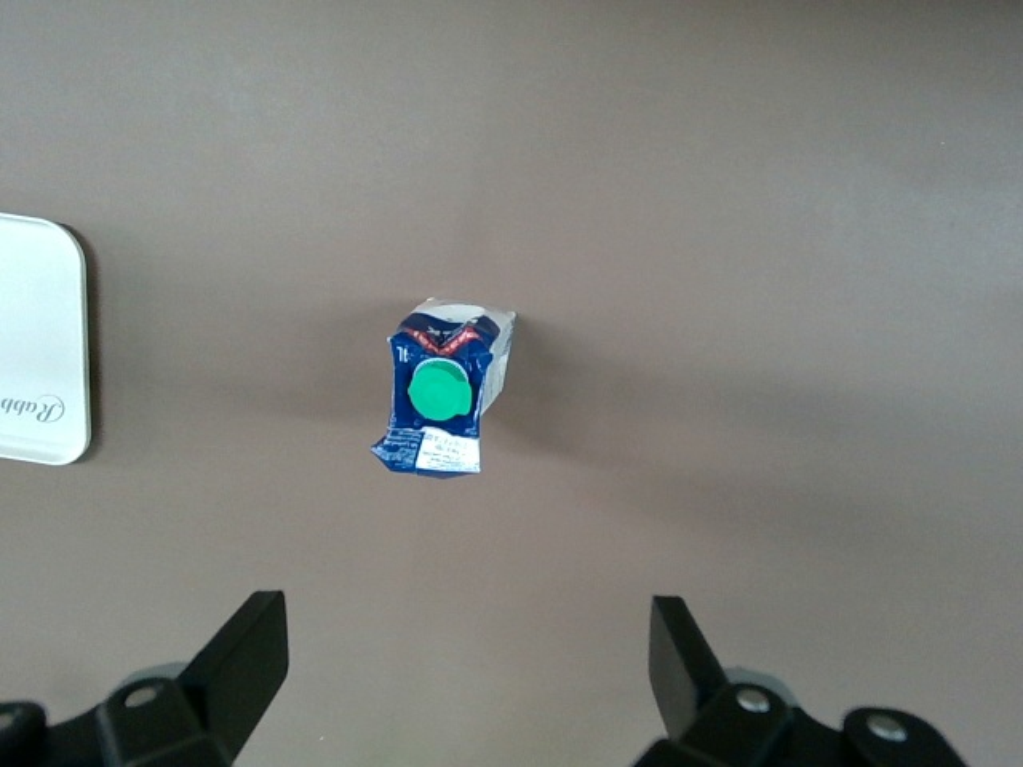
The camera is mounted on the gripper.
Prompt: How wide should I open the fingers to get around the green cap located at (438, 390) (cm)? Return JSON.
Response: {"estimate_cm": 3.1}

Prompt: Give me the depth of the white tray located at (43, 336). (Unit: cm) Return JSON.
Response: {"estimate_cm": 53.6}

